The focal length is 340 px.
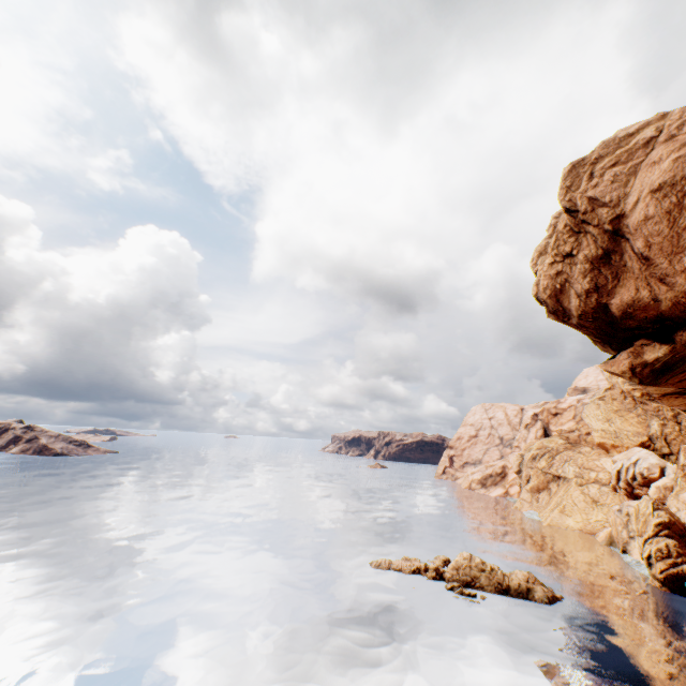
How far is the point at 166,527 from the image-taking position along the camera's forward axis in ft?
147

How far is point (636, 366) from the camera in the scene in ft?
66.1

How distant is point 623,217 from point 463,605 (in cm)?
3133

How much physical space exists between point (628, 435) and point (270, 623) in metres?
66.7

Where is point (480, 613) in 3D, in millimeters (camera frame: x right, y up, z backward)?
(11175, -21958, -27828)

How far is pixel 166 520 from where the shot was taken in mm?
48219

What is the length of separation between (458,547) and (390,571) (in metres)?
14.1

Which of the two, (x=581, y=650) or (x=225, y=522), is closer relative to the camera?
(x=581, y=650)

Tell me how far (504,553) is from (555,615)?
15.7 metres

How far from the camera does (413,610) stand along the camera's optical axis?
27.7 meters

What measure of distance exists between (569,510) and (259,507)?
177ft

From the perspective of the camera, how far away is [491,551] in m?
43.7

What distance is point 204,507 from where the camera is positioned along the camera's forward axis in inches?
2243

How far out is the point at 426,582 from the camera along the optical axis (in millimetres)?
33125

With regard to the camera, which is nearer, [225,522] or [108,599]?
[108,599]

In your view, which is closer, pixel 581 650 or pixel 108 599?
pixel 581 650

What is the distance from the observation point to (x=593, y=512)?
5756 centimetres

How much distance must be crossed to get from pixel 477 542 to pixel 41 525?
56184 mm

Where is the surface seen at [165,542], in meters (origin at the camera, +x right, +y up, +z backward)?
(-20.41, -23.00, -39.47)

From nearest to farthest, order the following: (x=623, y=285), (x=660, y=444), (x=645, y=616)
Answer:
(x=623, y=285), (x=645, y=616), (x=660, y=444)

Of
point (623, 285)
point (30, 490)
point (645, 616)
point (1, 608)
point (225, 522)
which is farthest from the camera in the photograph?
point (30, 490)

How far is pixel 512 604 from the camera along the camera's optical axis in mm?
29828

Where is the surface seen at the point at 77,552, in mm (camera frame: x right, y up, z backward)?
(-27143, -21440, -35094)
